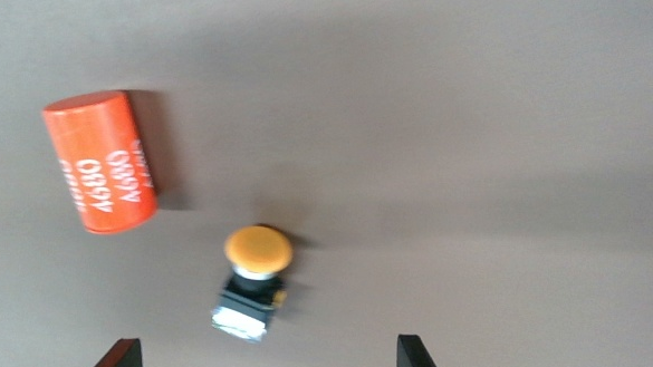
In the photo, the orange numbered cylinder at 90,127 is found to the left of the gripper.
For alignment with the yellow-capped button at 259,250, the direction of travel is left.
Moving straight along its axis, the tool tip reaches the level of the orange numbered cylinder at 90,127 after 0.09 meters.
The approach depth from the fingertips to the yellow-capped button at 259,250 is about 0.10 meters.
